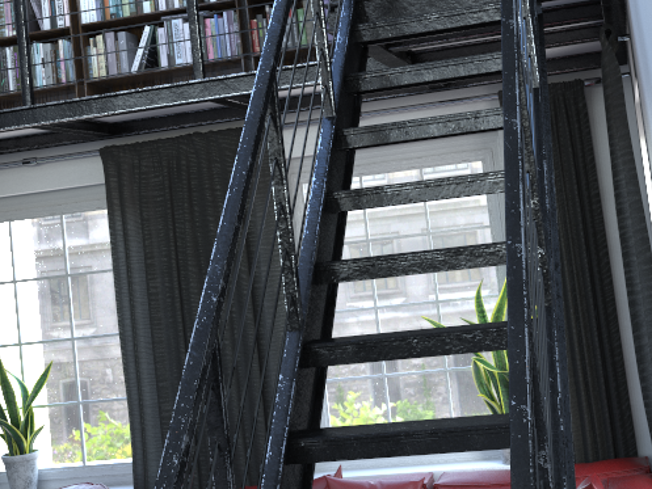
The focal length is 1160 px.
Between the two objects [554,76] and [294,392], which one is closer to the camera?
[294,392]

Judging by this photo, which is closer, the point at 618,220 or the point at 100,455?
the point at 618,220

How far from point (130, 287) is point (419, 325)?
4.87 feet

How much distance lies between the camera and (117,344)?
20.8 ft

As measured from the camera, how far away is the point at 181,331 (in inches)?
235

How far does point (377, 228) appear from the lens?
19.6ft

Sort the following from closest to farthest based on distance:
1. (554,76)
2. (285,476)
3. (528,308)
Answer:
1. (528,308)
2. (285,476)
3. (554,76)

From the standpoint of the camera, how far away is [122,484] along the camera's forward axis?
6350mm

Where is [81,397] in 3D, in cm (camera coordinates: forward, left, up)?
(641, 131, -82)

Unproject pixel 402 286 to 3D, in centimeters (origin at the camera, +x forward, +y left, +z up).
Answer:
(594, -39, -21)

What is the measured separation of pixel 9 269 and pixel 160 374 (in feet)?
3.81

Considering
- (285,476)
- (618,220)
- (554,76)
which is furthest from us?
(554,76)

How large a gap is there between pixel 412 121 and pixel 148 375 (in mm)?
3272

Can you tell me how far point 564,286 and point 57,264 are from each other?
2.75m

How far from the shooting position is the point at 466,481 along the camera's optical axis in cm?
540

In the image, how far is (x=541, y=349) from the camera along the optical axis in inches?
88.9

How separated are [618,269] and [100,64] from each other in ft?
9.08

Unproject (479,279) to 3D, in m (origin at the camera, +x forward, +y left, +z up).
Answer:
(5.85, -0.77, -0.17)

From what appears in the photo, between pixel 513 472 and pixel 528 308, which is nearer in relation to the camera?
pixel 513 472

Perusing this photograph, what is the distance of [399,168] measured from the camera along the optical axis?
19.3 ft

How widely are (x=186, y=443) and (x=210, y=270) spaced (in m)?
0.38

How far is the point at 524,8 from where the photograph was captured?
119 inches

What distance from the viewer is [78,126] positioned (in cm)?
577
